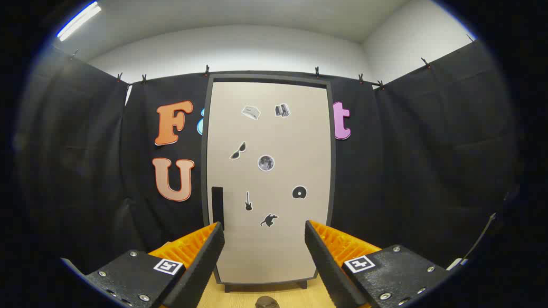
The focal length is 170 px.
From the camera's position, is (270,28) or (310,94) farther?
(270,28)

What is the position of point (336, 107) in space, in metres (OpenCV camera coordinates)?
(0.396, -0.337, 1.013)

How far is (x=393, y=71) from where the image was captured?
4.030 feet

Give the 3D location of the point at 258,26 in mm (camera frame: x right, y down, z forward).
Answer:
(-132, -1567, 1355)

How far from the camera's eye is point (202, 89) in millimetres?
948

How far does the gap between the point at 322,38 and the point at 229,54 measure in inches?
42.14

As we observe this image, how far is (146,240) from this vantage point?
79.0 cm

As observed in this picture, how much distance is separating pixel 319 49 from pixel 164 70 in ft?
4.981

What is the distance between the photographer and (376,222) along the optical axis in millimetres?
953

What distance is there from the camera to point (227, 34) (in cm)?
128.1

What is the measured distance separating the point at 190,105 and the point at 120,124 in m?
0.598

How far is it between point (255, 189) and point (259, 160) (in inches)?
3.44

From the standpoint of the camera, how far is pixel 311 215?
1.457 ft

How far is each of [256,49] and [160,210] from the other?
1671 mm

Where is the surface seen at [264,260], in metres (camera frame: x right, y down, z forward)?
(-0.022, 0.364, 0.423)

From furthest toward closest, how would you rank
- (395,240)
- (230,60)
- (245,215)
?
(230,60) → (395,240) → (245,215)

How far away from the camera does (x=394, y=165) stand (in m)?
0.945

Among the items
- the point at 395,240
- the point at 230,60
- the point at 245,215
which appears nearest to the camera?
the point at 245,215

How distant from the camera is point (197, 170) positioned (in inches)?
34.77

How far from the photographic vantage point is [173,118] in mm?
914

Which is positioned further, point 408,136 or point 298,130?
point 408,136

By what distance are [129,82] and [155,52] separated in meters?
0.480
